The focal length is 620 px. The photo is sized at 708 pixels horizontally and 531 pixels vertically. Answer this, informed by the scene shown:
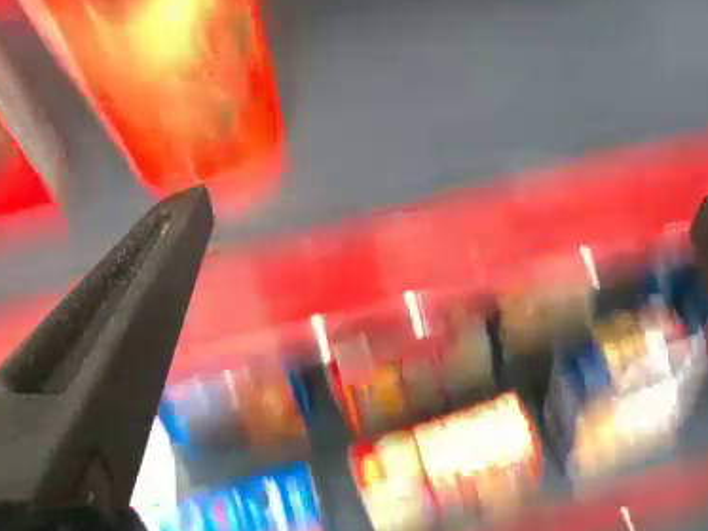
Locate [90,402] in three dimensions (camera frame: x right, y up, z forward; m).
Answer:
(-0.032, -0.017, 0.080)

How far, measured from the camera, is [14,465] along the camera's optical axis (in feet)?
0.233

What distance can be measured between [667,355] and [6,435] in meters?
0.463

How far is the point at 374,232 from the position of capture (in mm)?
232

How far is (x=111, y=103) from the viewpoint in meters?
0.210

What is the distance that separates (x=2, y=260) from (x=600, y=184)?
0.222 metres

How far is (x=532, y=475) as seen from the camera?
1.672ft

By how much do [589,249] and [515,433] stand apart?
0.273 m

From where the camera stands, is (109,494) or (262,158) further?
(262,158)

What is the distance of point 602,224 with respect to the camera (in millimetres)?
226

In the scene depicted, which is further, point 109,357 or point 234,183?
point 234,183

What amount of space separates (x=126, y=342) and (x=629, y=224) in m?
0.192

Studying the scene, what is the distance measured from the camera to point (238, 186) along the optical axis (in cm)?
24.5

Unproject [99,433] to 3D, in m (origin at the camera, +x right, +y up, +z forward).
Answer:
(-0.032, -0.022, 0.083)

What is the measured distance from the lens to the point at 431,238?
230mm

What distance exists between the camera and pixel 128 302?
0.093 m

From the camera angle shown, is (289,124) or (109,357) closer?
(109,357)
